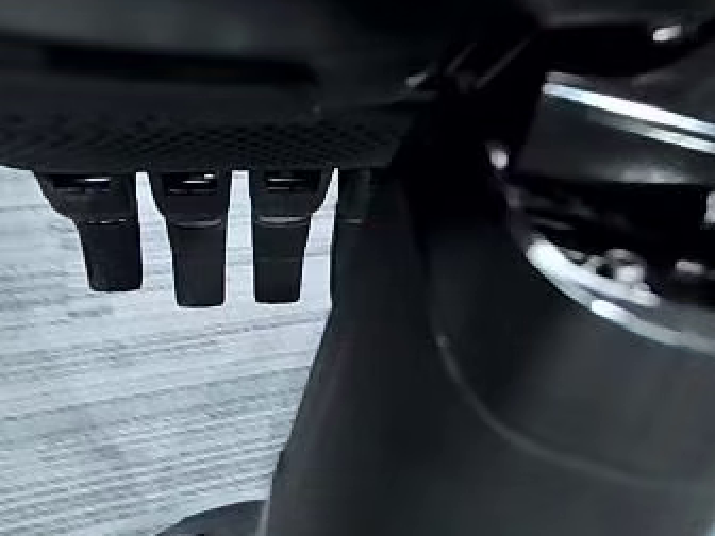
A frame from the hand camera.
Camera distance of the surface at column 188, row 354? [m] The surface at column 188, row 354 appears at a camera distance of 0.619 meters.
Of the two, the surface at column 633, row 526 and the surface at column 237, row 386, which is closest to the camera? Between the surface at column 633, row 526 and the surface at column 237, row 386, the one more in the foreground is the surface at column 633, row 526.
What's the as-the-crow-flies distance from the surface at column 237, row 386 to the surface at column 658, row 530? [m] The real-world distance between the surface at column 237, row 386 and the surface at column 658, row 530 is approximately 0.581 meters.
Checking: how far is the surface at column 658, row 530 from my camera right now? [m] The distance from the camera to the surface at column 658, row 530 comes out to 0.073 meters.
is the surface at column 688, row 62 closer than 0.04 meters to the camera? no
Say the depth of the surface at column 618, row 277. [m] In this image, the depth of the surface at column 618, row 277 is roughly 0.065 meters.
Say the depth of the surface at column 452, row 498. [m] In camera coordinates, the surface at column 452, row 498 has a depth of 0.077 meters.
